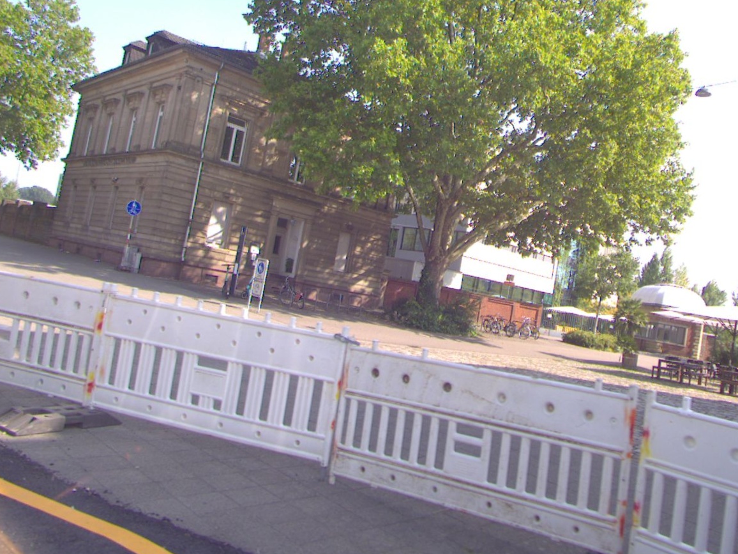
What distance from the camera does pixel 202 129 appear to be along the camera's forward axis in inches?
1160

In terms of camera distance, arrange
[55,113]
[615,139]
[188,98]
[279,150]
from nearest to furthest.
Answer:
[615,139]
[188,98]
[279,150]
[55,113]

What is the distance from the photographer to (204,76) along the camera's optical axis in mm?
29250

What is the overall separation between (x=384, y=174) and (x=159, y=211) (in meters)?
11.6

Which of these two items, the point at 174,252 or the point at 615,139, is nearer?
the point at 615,139

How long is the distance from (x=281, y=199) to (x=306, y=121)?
7.61m

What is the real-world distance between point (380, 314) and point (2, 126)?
32.9m

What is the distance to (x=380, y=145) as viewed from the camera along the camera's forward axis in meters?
22.1

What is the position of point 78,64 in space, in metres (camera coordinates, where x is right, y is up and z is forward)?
(-18.46, 13.14, 43.01)

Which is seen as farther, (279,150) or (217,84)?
(279,150)

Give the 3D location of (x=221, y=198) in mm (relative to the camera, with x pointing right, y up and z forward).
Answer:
(-6767, 3551, 30581)

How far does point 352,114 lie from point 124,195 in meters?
14.5

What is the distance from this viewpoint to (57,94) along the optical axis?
154 ft

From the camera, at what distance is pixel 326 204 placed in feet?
111

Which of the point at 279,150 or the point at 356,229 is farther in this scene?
the point at 356,229

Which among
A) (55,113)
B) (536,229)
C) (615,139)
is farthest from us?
(55,113)

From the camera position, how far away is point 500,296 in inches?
1651

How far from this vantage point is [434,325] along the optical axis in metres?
27.8

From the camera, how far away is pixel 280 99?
26.0 meters

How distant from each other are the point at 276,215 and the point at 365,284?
6.79 metres

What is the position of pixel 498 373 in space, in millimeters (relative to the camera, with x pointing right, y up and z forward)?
(2554, -1832, 12228)

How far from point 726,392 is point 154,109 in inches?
1070

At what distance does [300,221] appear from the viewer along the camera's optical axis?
33628mm
